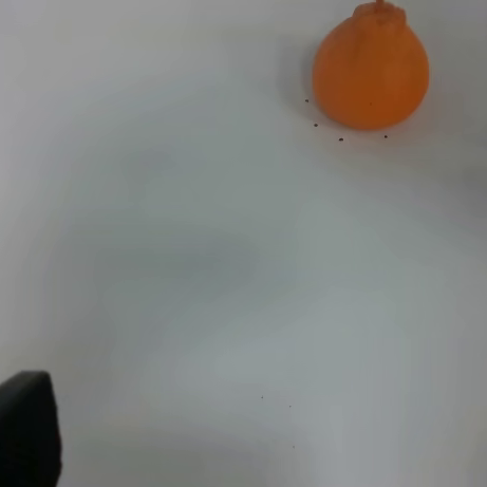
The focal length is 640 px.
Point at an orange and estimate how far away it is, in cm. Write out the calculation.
Location: (371, 69)
Opposite edges: (327, 117), (412, 32)
Size in pixels = sqrt((412 - 327)^2 + (117 - 32)^2) = 120 px
Actual size ≈ 8.1 cm
Distance = focal length * actual size / size in pixels = 640 * 8.1 / 120 = 43.2 cm
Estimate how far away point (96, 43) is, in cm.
54.6
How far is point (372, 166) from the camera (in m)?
0.448
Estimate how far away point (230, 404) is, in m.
0.341
